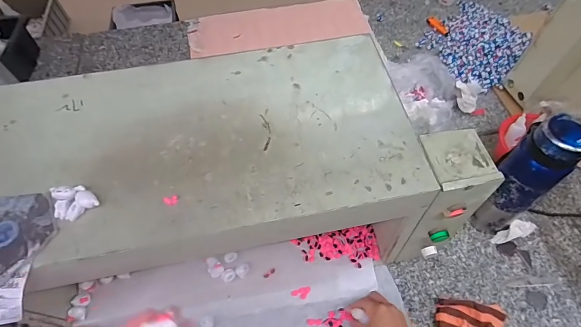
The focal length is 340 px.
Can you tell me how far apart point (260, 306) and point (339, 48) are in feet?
1.50

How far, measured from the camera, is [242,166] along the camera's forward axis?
0.42 m

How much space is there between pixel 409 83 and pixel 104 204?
72.3 cm

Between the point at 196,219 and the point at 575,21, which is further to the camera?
the point at 575,21

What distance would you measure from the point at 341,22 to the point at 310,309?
0.85m

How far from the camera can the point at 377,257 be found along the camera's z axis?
620 millimetres

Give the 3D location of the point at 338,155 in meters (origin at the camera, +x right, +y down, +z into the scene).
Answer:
(0.061, -0.009, 0.416)

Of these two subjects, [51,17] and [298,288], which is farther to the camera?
[51,17]

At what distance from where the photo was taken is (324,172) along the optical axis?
403mm

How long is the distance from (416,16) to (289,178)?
897 millimetres

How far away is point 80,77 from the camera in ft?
1.74

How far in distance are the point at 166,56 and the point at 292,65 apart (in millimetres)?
622

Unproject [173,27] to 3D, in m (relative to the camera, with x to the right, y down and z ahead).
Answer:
(-0.350, -0.411, 1.070)

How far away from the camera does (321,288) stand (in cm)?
60.5

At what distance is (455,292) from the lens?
23.19 inches

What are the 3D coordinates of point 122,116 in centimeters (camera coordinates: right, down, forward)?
(-22.3, -6.2, 47.0)

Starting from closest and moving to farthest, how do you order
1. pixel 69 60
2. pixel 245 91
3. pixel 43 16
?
pixel 245 91 < pixel 69 60 < pixel 43 16

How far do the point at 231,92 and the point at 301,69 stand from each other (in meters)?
0.11

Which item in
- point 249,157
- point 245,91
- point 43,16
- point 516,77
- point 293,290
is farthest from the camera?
point 43,16

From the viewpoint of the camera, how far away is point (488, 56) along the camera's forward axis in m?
0.86

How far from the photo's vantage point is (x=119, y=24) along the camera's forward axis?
2.17 metres

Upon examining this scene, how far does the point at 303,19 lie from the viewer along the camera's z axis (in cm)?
108.1
